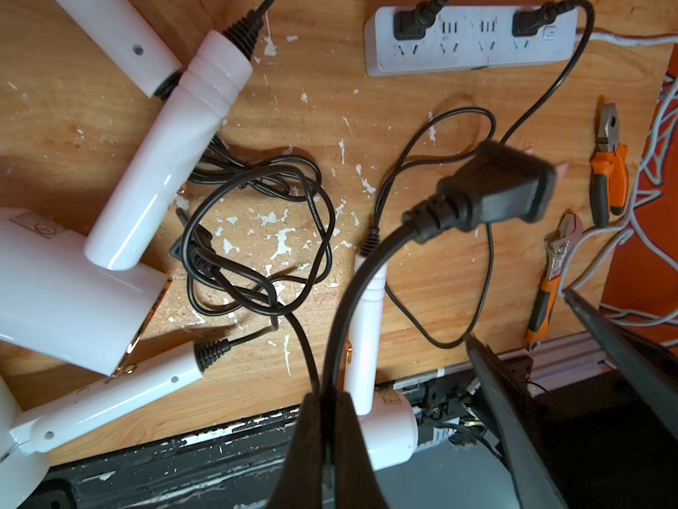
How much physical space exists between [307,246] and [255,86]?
0.140 metres

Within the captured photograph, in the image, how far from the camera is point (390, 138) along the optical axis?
11.30 inches

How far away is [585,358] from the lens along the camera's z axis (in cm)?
53.5

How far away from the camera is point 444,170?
0.321 meters

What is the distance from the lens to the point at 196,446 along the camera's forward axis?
0.308m

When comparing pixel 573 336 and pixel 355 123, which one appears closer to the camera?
pixel 355 123

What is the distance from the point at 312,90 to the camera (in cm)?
24.7

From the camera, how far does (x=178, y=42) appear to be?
204 millimetres

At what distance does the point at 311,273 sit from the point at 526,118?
0.284 meters

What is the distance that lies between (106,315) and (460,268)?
1.182ft

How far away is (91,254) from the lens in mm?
184

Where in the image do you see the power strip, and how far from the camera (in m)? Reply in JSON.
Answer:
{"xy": [468, 48], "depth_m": 0.262}

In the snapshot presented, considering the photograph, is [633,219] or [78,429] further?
[633,219]

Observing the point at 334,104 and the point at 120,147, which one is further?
the point at 334,104

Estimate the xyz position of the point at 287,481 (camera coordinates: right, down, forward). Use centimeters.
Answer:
(-1.1, 4.6, 6.2)

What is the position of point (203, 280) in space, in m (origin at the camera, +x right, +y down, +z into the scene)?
(-0.109, 0.019, 0.226)

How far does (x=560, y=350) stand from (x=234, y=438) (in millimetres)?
521

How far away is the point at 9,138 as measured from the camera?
0.185 meters
